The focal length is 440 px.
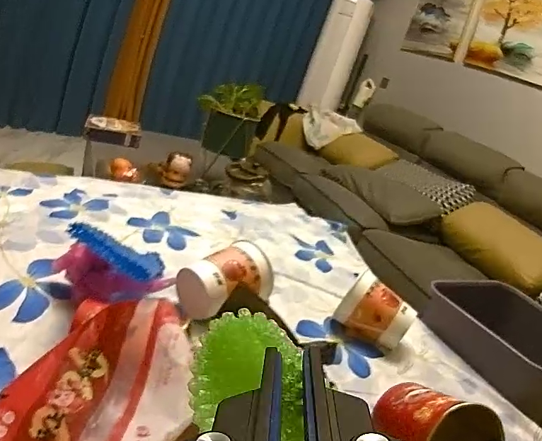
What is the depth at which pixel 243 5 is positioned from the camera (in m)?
3.168

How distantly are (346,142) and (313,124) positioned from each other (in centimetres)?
30.7

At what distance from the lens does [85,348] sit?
24.9 cm

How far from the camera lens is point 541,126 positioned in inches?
82.09

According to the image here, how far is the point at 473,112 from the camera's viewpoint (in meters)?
2.542

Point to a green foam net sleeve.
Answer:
(231, 364)

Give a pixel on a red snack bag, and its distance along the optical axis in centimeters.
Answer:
(71, 393), 22.1 centimeters

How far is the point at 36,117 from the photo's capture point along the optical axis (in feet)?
9.385

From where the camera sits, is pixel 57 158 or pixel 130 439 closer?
pixel 130 439

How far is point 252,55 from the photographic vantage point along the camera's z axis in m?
3.385

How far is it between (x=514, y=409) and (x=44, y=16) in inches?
132.89

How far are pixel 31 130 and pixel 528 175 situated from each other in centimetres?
333.8

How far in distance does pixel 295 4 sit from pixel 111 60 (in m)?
1.561

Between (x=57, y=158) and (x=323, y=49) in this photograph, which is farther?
(x=323, y=49)

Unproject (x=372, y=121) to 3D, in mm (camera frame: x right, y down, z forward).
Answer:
(749, -748, 3110)

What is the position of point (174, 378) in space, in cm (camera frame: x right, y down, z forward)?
(-5.6, 9.0, 23.2)

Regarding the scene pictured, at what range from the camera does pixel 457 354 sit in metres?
0.505

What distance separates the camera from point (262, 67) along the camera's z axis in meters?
3.468

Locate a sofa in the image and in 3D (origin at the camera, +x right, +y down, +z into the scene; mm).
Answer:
(510,229), at (1115, 26, 1796)

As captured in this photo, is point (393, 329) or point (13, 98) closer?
point (393, 329)
